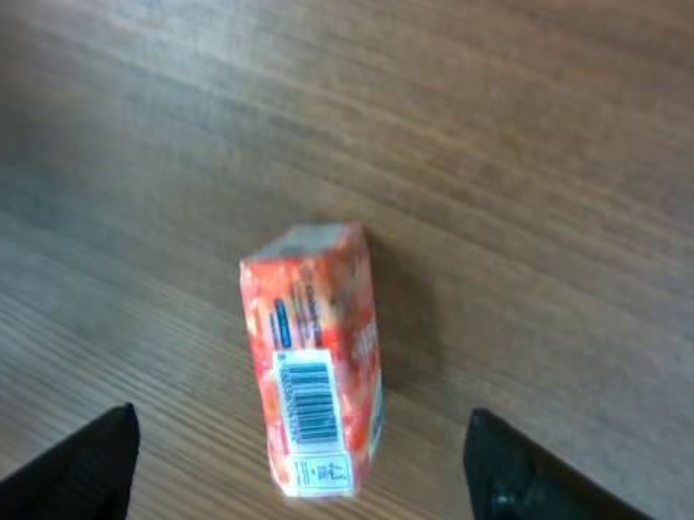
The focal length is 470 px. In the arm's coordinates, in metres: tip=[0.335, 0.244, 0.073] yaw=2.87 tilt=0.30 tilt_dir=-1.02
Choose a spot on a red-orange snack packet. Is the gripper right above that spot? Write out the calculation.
Red-orange snack packet: pixel (307, 280)
Spot straight below the gripper: (327, 363)
Offset right in the picture ≈ -0.005 m
Offset up in the picture ≈ 0.022 m
Picture right, in the arm's axes = (cos(yaw), sin(yaw)) = (cos(2.87), sin(2.87)) = (-0.963, 0.268)
Picture up, in the arm's axes = (-sin(yaw), cos(yaw)) = (-0.268, -0.963)
Move = offset right × picture right + offset up × picture up = -0.005 × (-0.963, 0.268) + 0.022 × (-0.268, -0.963) = (-0.001, -0.023) m
New position = tip + move = (0.335, 0.244) + (-0.001, -0.023) = (0.334, 0.221) m
Length of the move = √((-0.001)² + (-0.023)²) = 0.023 m
Lined up (within 0.02 m)? 0.023 ≥ 0.02, so no
